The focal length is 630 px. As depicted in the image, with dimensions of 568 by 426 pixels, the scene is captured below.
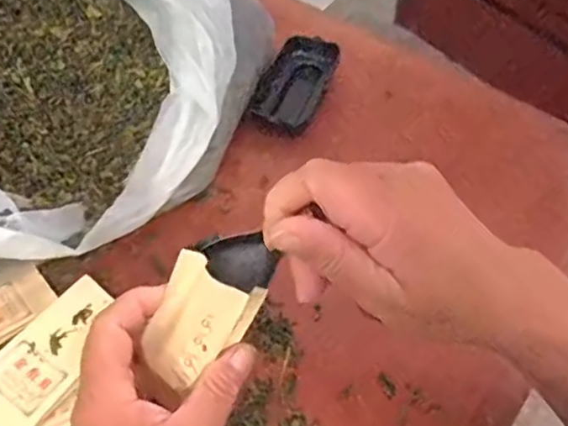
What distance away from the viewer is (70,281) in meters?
0.440

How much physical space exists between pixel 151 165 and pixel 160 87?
72 millimetres

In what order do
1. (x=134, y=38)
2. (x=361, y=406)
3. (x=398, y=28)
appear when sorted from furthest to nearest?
1. (x=398, y=28)
2. (x=134, y=38)
3. (x=361, y=406)

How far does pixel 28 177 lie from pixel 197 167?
0.124 metres

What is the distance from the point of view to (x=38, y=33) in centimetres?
51.8

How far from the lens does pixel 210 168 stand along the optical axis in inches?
18.36

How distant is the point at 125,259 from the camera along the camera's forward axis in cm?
45.4

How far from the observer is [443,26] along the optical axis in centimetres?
157.0

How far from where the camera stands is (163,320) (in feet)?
1.155

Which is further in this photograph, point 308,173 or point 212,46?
point 212,46

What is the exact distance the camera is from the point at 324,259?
0.269m

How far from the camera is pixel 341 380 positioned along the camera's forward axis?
41.5 cm

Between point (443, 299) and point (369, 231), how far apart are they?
0.149 ft

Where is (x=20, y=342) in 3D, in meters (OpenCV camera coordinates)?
(-0.167, 0.082, 0.400)

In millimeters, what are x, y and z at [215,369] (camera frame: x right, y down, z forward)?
(-36, 82, 332)

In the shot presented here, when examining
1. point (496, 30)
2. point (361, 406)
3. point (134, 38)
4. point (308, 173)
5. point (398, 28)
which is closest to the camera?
point (308, 173)

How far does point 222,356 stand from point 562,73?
53.67 inches

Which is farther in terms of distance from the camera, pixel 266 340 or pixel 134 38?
pixel 134 38

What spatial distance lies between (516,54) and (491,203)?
1123 millimetres

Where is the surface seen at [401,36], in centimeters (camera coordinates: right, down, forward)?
(30.5, -46.0, 166.1)

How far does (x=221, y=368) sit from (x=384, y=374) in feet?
0.432

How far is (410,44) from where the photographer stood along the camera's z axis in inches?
64.65

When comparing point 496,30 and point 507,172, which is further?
point 496,30
